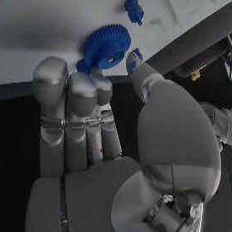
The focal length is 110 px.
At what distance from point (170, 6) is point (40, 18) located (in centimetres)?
13.3

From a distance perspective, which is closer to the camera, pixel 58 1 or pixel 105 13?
pixel 58 1

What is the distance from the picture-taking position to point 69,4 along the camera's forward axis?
0.203 feet

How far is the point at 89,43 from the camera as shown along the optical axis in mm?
105

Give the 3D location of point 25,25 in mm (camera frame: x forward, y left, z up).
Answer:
(58, 70, 51)

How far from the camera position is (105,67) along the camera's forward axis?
139 millimetres

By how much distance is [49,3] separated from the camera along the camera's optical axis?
0.053 meters

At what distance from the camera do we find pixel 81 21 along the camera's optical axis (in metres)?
0.082

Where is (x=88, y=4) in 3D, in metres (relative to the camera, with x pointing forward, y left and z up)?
(0.069, 0.023, 0.068)

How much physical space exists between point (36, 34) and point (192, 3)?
17.2 centimetres

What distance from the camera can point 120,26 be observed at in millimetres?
105

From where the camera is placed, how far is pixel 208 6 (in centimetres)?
10.1

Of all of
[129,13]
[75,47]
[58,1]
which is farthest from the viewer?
[75,47]

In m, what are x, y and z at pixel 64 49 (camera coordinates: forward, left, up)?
(0.108, 0.057, 0.056)

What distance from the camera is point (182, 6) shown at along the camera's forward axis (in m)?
0.092

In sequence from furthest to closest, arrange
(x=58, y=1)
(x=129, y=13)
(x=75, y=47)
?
1. (x=75, y=47)
2. (x=129, y=13)
3. (x=58, y=1)

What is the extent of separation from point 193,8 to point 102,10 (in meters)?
0.127

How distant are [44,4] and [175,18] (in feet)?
0.532

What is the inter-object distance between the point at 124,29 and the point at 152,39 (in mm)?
76

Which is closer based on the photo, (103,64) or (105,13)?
(105,13)

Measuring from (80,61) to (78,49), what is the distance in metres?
0.022

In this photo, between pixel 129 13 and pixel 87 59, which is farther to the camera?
pixel 87 59

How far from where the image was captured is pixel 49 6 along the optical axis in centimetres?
5.6
